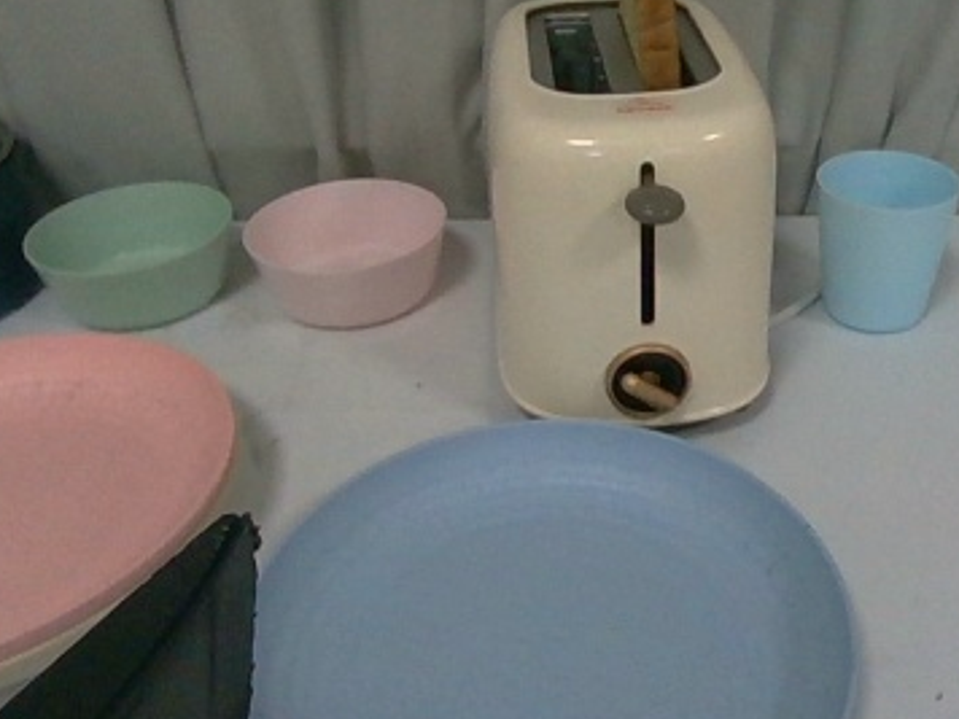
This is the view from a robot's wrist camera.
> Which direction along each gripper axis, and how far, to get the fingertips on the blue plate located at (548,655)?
left by 15mm, down by 257mm and forward by 204mm
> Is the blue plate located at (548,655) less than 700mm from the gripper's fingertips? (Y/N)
Y
